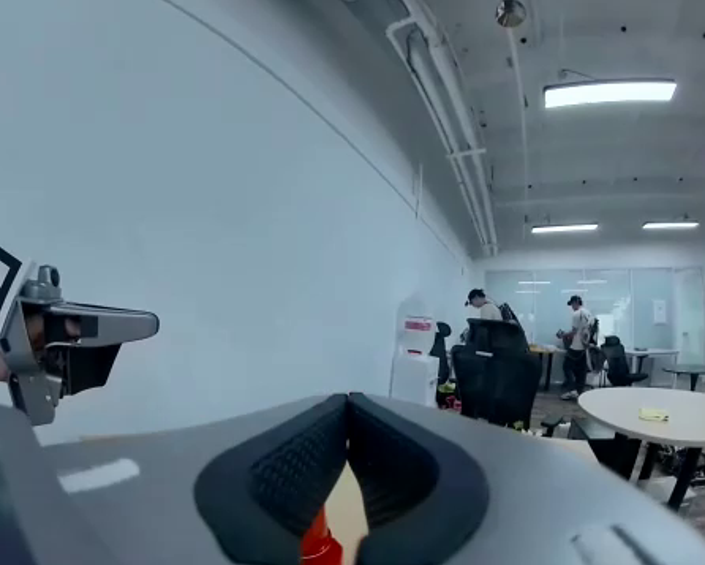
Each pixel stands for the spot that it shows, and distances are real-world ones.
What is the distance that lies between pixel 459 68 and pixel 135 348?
2.749 m

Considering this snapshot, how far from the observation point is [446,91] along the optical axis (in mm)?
1486

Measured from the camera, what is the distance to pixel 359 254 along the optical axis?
1.425 metres

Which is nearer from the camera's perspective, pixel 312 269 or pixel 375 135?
pixel 312 269

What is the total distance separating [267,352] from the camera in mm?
895

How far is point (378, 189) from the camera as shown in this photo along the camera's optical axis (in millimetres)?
1628

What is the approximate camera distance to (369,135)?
1.539m

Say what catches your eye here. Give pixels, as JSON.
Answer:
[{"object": "red cup", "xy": [318, 561]}]

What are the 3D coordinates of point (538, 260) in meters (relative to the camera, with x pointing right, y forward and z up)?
(3.776, 4.157, 0.433)

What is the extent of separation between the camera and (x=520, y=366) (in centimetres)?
93.0

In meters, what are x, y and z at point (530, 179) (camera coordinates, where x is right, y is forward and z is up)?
(3.131, 3.444, 1.784)

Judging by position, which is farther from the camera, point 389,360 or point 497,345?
point 389,360

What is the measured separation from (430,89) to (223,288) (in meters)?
1.854

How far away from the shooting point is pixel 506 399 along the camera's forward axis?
0.966 metres

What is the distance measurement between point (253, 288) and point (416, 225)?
176.3cm

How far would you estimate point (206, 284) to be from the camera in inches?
27.67

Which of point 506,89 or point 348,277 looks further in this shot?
point 506,89

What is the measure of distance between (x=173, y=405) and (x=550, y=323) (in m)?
5.500
